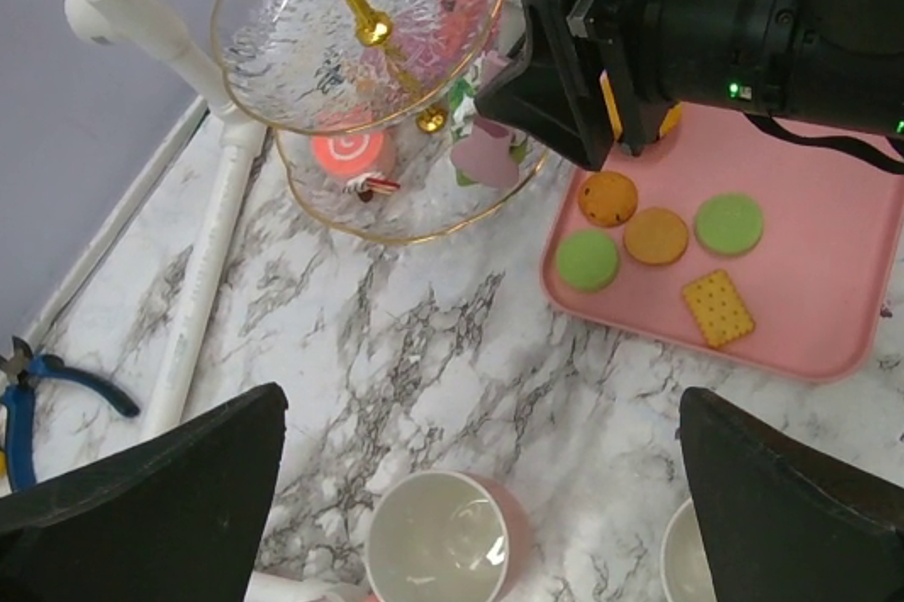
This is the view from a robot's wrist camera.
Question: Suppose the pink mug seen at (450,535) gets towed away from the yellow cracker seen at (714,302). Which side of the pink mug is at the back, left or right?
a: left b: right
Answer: b

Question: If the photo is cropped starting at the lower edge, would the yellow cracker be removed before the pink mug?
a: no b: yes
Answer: a

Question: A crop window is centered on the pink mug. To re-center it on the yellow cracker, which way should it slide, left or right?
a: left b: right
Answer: b

